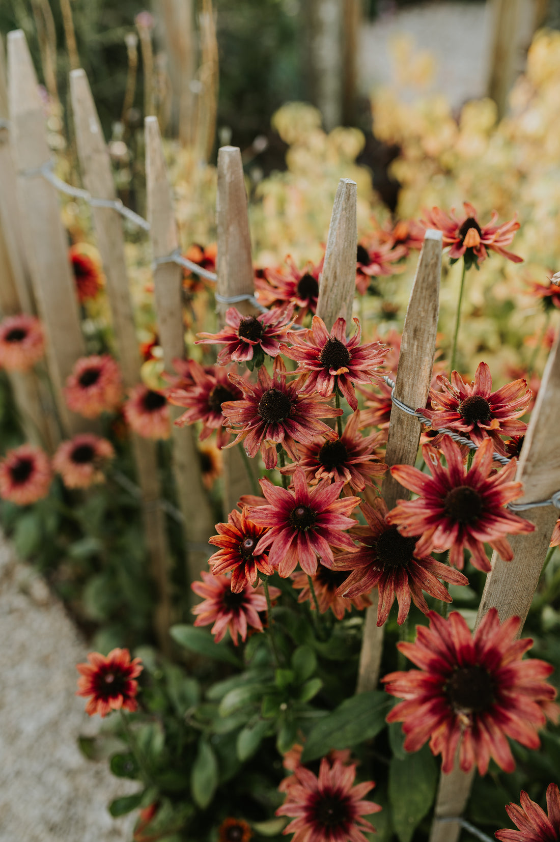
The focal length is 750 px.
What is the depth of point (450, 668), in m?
0.37
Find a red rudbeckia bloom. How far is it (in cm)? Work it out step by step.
Pixel: (471, 692)
Opposite edges: (387, 675), (557, 718)
Size in the image = sqrt((557 - 387)^2 + (718 - 675)^2) = 175 px
True size ≈ 8.4 cm
Depth = focal length * true size / size in the image = 750 * 8.4 / 175 = 36.0 cm
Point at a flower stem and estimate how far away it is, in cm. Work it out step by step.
Pixel: (457, 320)
Opposite edges: (450, 374), (464, 260)
Size in the image = sqrt((464 - 450)^2 + (374 - 260)^2) = 115 px
True size ≈ 8.3 cm
Depth = focal length * true size / size in the image = 750 * 8.3 / 115 = 54.1 cm
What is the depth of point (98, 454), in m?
0.79
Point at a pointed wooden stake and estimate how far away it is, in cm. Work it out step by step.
Pixel: (124, 331)
Opposite edges: (78, 70), (167, 651)
Size in the image = sqrt((167 - 78)^2 + (651 - 70)^2) = 588 px
True size ≈ 56.7 cm
Depth = focal length * true size / size in the image = 750 * 56.7 / 588 = 72.3 cm
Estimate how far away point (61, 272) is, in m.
0.80
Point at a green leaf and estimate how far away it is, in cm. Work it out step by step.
Pixel: (347, 724)
Opposite edges: (302, 754), (389, 699)
Size in the image = sqrt((389 - 302)^2 + (754 - 699)^2) = 103 px
True size ≈ 7.1 cm
Depth = focal length * true size / size in the image = 750 * 7.1 / 103 = 51.7 cm
